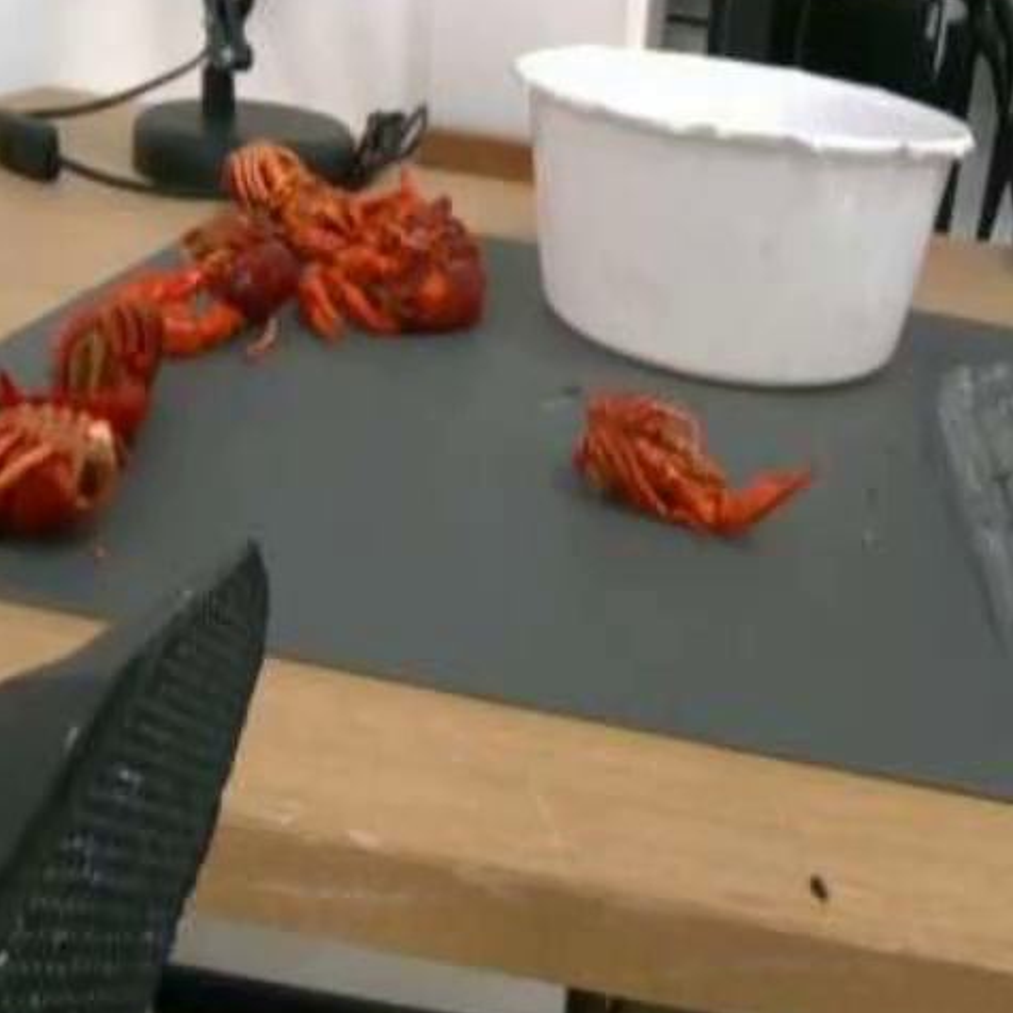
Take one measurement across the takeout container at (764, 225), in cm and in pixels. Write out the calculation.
Real span: about 18.0 cm
Opposite edges: (536, 192), (925, 249)
Apparent span = sqrt((925 - 536)^2 + (249 - 192)^2) = 393 px
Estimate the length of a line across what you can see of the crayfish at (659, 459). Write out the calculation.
Real span: about 6.7 cm
Opposite edges: (585, 426), (773, 511)
Apparent span = sqrt((773 - 585)^2 + (511 - 426)^2) = 206 px
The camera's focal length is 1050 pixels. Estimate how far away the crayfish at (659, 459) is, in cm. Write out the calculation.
Distance from the camera = focal length * real span / apparent span = 1050 * 6.7 / 206 = 34.2 cm
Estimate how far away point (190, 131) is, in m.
0.65
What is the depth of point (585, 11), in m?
0.76
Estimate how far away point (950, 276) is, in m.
0.71
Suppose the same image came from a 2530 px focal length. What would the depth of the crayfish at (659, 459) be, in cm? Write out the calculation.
Distance from the camera = focal length * real span / apparent span = 2530 * 6.7 / 206 = 82.3 cm
